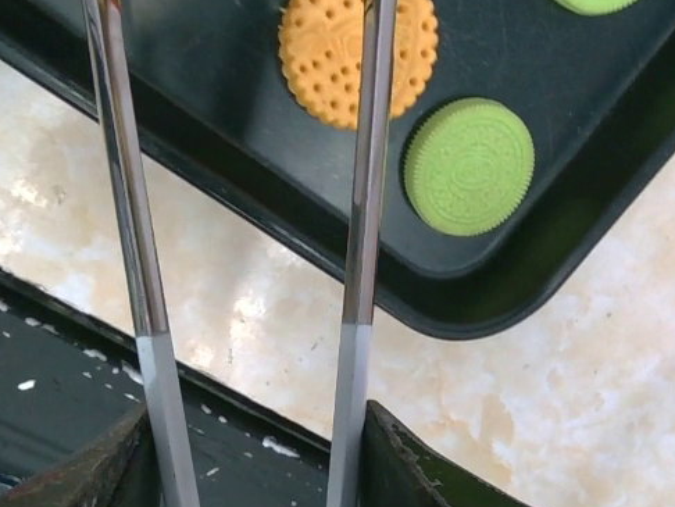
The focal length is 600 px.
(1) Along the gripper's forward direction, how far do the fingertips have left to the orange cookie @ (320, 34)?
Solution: Approximately 9.6 centimeters.
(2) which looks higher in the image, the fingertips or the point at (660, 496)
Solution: The fingertips.
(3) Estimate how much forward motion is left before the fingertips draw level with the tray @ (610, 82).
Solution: Approximately 11.7 centimeters.
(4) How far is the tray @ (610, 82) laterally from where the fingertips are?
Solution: Right: 11.9 centimeters.
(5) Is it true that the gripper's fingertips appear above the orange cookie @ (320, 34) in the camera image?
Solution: No.
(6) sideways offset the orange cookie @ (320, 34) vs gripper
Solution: Right: 1.6 centimeters.
